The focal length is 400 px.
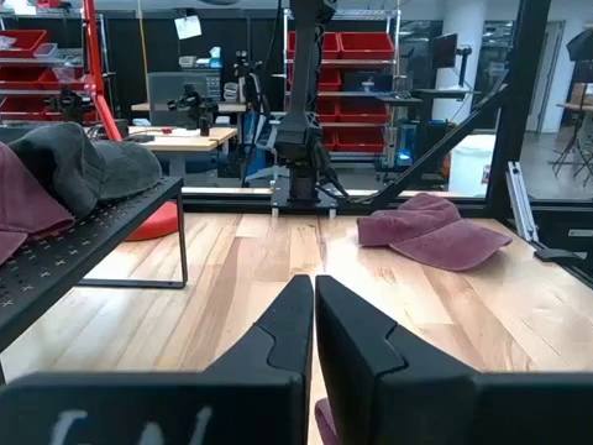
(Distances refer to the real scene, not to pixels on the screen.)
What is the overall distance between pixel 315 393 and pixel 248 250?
0.307 meters

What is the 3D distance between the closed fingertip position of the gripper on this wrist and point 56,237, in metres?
0.244

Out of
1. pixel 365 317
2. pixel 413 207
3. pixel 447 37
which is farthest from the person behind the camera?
pixel 447 37

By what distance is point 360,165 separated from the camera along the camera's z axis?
4882 mm

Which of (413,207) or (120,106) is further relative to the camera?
(120,106)

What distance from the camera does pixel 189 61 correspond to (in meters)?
4.254

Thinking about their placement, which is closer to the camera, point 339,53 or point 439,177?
point 439,177

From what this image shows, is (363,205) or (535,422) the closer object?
(535,422)

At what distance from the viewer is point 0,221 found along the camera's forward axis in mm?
250

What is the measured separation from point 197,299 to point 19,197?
23.9 centimetres

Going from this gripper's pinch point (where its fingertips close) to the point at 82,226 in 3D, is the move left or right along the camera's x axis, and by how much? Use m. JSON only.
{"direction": "left", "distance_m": 0.171}

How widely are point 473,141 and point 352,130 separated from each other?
1685 millimetres

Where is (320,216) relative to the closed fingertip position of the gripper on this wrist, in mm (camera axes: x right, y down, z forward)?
(39, -31, 652)

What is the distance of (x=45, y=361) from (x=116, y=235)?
165mm

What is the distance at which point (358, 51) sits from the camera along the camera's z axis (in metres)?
4.640

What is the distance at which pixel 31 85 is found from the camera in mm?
3350

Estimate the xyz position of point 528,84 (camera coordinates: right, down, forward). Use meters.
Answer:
(0.387, -0.231, 0.684)

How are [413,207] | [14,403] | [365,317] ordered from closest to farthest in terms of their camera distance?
[14,403], [365,317], [413,207]

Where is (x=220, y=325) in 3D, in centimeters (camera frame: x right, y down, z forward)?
(-8.0, 10.9, 41.8)

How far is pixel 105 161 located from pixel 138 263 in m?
0.210

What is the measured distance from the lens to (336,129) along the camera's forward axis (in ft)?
15.878

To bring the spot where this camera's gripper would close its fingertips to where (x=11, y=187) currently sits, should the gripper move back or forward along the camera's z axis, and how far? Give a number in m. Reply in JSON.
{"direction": "forward", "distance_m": 0.151}

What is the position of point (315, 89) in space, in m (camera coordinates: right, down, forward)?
(0.033, -0.237, 0.719)

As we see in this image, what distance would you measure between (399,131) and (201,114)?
8.985 ft

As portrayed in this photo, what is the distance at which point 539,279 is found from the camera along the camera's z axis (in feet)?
1.765

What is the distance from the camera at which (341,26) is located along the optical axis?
476.1cm

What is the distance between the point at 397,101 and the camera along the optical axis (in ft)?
13.939
